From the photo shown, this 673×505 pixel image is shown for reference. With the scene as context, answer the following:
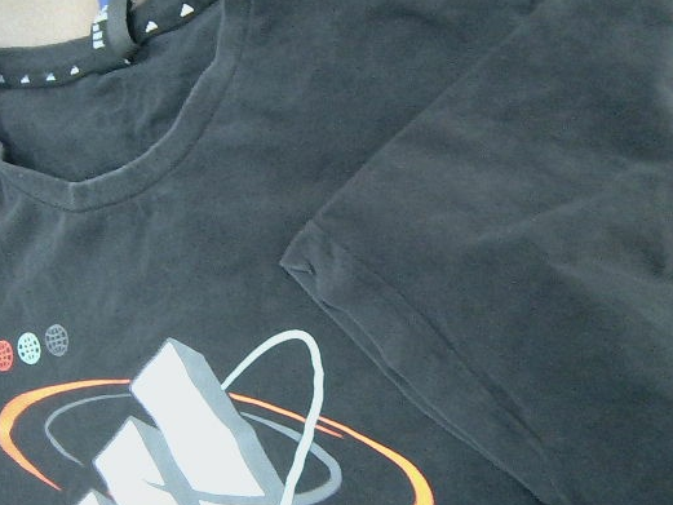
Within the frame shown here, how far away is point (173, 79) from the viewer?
298mm

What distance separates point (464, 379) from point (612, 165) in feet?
0.308

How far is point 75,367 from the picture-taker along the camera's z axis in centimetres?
32.4

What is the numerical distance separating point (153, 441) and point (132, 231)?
4.19 inches

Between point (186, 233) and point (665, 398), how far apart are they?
214 mm

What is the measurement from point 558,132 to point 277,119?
0.405ft

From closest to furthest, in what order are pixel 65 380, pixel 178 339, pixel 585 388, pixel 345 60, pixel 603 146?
pixel 585 388
pixel 603 146
pixel 345 60
pixel 178 339
pixel 65 380

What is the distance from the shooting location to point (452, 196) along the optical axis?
22.3cm

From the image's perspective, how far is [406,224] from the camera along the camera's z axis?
0.758 feet

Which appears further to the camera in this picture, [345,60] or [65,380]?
[65,380]

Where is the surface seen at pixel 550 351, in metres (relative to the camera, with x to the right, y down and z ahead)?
(0.069, 0.032, 0.192)

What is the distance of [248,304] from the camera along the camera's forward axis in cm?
27.8

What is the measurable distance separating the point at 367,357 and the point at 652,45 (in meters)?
0.159

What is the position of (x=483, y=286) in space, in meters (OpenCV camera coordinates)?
(0.052, 0.012, 0.208)

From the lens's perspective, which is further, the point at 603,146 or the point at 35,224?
the point at 35,224

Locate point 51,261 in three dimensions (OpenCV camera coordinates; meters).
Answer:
(-0.157, 0.005, 0.330)

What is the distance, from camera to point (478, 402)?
226 mm

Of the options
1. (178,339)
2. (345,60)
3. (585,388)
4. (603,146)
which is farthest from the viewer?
(178,339)

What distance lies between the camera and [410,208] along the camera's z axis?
231mm

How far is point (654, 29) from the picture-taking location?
8.18 inches

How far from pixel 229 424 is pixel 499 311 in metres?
0.145

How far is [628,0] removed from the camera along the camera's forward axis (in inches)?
8.30
